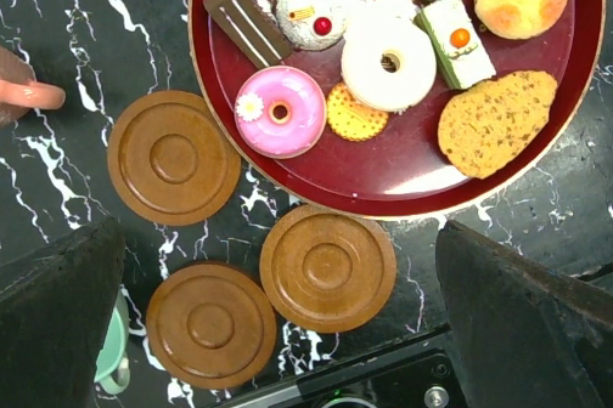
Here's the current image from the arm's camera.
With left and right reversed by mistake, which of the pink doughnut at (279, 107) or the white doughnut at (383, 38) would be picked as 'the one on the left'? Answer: The white doughnut
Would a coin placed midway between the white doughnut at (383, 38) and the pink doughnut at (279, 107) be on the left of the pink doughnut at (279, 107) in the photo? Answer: No
